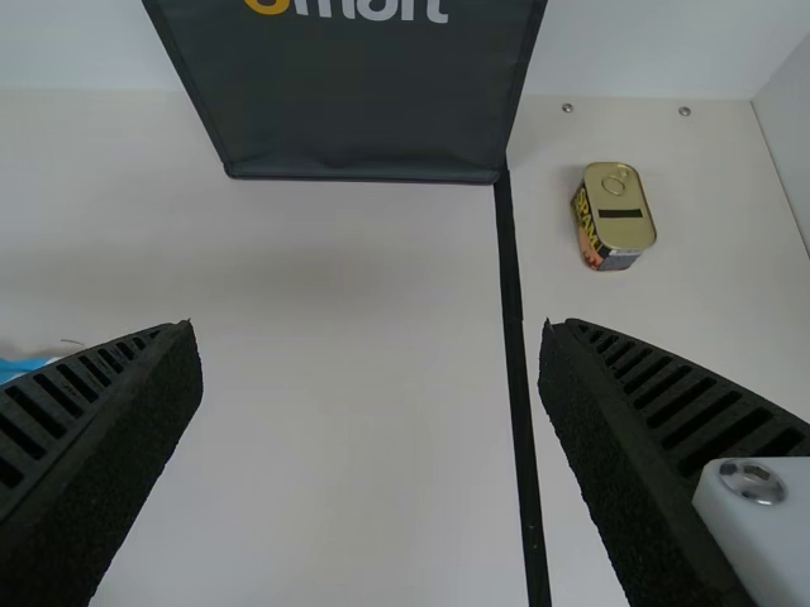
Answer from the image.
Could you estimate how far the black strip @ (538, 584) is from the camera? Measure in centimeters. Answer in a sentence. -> In camera coordinates, the black strip @ (538, 584) has a depth of 37.5 cm.
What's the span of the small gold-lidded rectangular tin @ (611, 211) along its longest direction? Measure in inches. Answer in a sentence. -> In real life, the small gold-lidded rectangular tin @ (611, 211) is about 4.2 in long.
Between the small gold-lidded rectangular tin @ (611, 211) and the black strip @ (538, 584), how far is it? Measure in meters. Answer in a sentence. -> The distance from the black strip @ (538, 584) to the small gold-lidded rectangular tin @ (611, 211) is 0.327 m.
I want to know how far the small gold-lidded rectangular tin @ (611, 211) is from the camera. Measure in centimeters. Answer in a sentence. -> The small gold-lidded rectangular tin @ (611, 211) has a depth from the camera of 46.6 cm.
